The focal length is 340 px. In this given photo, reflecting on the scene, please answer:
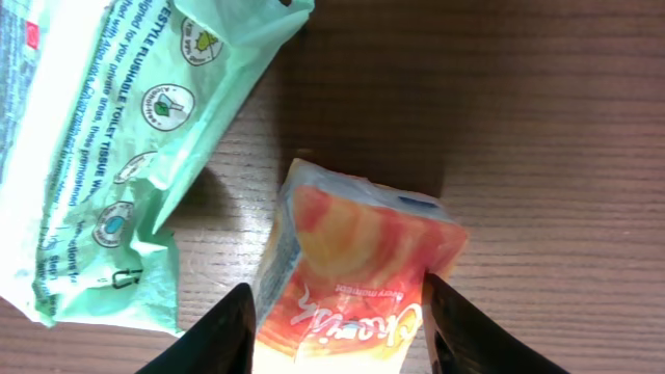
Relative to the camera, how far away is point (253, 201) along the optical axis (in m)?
0.116

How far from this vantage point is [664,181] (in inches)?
4.43

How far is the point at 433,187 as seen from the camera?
0.375 ft

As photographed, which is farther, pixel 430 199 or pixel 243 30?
pixel 430 199

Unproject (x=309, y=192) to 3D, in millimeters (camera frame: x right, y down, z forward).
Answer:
(-5, 2, 85)

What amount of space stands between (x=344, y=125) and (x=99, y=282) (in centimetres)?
8.1

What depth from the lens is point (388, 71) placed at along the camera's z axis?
10.2 centimetres

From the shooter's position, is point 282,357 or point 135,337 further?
point 135,337

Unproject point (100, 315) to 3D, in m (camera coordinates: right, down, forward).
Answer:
(-0.061, 0.034, 0.089)

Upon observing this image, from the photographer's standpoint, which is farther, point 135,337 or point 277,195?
point 135,337

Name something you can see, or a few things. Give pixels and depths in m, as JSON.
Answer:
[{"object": "green tissue pack", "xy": [125, 156], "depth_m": 0.078}, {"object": "orange packet", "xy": [357, 275], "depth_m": 0.087}]

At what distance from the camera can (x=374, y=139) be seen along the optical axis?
0.359 ft

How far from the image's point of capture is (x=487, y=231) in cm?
11.9

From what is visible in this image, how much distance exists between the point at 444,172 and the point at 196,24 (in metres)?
0.084

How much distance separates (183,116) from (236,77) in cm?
1.6

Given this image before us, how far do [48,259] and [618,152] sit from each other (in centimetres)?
16.7

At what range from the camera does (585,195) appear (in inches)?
4.51

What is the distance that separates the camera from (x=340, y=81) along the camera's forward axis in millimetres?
103
